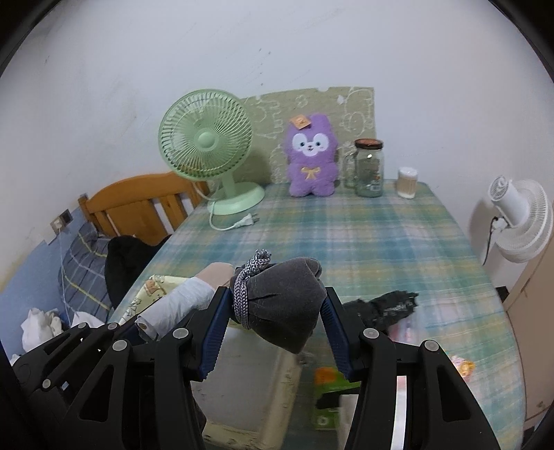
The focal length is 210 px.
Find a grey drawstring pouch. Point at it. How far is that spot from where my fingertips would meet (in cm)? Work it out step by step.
Where the fingertips would meet: pixel (277, 297), depth ≈ 12.9 cm
Grey drawstring pouch: pixel (287, 294), depth ≈ 10.2 cm
Ahead = object depth - fingertip depth = 10.2 - 12.9 = -2.7 cm
Right of the fingertips ≈ 0.5 cm
Down from the fingertips ≈ -0.9 cm
Total distance = √(ahead² + right² + down²) = √((-2.7)² + 0.5² + (-0.9)²) = 2.9 cm
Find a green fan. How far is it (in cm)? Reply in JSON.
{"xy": [204, 136], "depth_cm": 38.9}
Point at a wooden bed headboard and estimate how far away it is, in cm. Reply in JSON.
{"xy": [122, 208], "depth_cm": 83.6}
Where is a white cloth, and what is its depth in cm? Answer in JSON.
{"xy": [160, 317], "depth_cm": 10.2}
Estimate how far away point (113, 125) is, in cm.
59.4
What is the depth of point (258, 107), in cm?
52.2
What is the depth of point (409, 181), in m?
0.443
